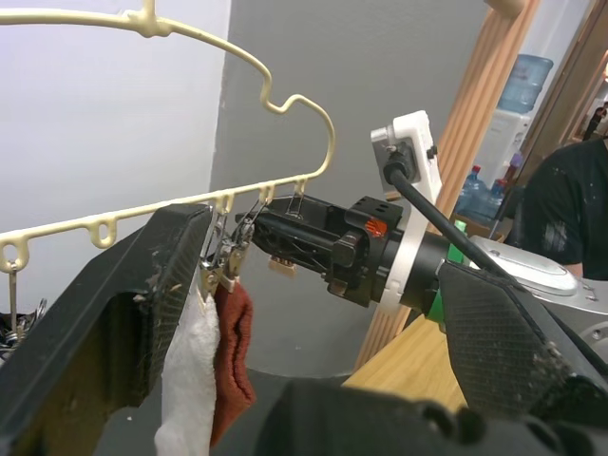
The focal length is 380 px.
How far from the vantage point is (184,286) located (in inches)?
3.15

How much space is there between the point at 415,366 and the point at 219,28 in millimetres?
820

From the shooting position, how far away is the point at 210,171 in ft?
3.08

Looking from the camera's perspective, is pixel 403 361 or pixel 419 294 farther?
pixel 403 361

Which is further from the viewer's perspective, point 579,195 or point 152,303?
point 579,195

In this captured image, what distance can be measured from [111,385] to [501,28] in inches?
22.38

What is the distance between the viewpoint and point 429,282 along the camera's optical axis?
21.2 centimetres

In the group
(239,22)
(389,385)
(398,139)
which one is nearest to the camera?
(398,139)

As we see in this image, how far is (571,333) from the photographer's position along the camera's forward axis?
7.0cm

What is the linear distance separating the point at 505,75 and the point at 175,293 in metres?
0.54

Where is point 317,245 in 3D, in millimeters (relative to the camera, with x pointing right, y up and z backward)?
(8, -10, -219)

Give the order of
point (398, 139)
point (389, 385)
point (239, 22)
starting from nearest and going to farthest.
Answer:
point (398, 139)
point (389, 385)
point (239, 22)

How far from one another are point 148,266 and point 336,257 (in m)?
0.15

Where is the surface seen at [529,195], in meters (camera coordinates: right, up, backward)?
(0.559, 0.081, -0.923)

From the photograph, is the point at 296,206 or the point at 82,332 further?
the point at 296,206

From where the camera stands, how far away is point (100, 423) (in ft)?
0.22

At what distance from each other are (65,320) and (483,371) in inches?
3.24

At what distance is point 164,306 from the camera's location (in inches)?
2.71

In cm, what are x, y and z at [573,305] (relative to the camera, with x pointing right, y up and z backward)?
(14.9, -4.3, -20.6)

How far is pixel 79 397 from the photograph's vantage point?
0.06 m

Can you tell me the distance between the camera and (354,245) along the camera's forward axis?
21.2 cm

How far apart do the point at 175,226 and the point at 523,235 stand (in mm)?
1017

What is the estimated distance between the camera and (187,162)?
2.920 feet
